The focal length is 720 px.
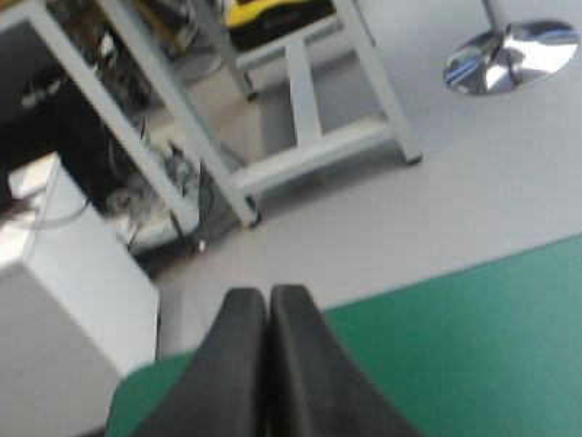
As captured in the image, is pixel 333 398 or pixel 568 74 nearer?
pixel 333 398

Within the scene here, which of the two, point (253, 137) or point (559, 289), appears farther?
point (253, 137)

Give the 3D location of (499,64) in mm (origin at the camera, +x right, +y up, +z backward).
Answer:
(658, 487, -2266)

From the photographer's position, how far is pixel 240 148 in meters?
2.470

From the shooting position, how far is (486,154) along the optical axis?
1946 mm

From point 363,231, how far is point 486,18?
109.5cm

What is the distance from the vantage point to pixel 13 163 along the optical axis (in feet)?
6.703

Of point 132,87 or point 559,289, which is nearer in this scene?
point 559,289

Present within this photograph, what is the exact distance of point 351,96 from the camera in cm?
241.8

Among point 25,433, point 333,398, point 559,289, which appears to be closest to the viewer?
point 333,398

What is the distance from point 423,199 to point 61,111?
3.385 feet

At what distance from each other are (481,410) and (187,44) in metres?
3.148

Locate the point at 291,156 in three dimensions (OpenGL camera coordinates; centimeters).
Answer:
(0.0, 18.4, -210.0)

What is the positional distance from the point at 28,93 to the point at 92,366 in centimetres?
88.0

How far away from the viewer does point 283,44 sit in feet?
9.146

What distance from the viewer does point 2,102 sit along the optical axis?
2136 millimetres

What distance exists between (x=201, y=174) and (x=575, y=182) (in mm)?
1091

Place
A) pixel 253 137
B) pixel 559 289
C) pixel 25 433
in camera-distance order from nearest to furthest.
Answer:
1. pixel 559 289
2. pixel 25 433
3. pixel 253 137

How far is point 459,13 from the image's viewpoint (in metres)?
2.667

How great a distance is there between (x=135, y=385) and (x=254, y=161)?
1.650 meters

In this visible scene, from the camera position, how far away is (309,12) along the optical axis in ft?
9.913

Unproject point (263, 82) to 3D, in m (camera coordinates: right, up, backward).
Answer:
(-0.109, 0.545, -2.823)

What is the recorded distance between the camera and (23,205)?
160.4 cm
